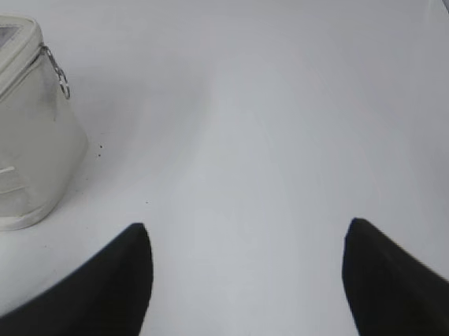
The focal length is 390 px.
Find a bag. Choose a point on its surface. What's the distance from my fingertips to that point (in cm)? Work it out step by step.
Where the fingertips would meet: at (250, 253), depth ≈ 12.1 cm
Bag: at (31, 131), depth ≈ 33.3 cm
Ahead = object depth − fingertip depth = 33.3 − 12.1 = 21.2 cm
Right of the fingertips ≈ -18.9 cm
Down from the fingertips ≈ -6.0 cm
Total distance = √(ahead² + right² + down²) = √(21.2² + (-18.9)² + (-6.0)²) = 29.0 cm
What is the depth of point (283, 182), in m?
0.39
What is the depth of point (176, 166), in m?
0.41
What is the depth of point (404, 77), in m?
0.48
